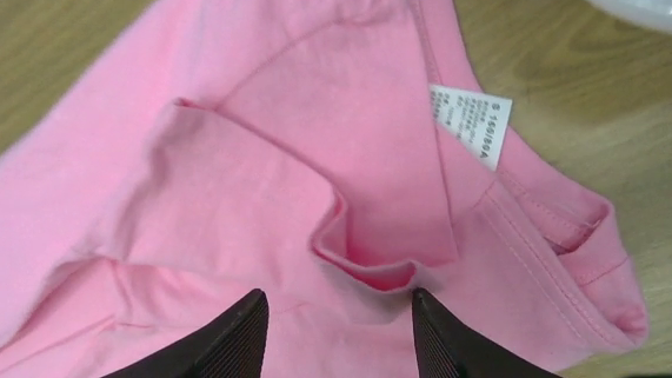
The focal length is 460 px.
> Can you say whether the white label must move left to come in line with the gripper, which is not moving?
Yes
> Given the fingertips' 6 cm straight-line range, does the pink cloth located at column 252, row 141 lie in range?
No
